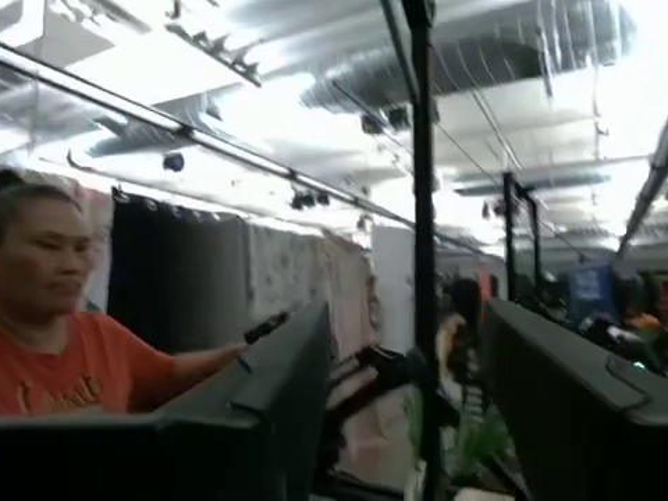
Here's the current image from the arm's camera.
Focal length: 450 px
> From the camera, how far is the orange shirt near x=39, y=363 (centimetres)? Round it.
81 cm
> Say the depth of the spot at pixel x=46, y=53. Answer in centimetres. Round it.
274 cm
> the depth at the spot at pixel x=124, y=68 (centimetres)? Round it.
290 cm
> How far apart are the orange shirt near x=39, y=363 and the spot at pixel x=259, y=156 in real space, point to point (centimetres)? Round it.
319 cm
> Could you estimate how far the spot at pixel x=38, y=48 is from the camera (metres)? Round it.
2.69 m
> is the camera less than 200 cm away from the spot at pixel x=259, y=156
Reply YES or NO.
NO
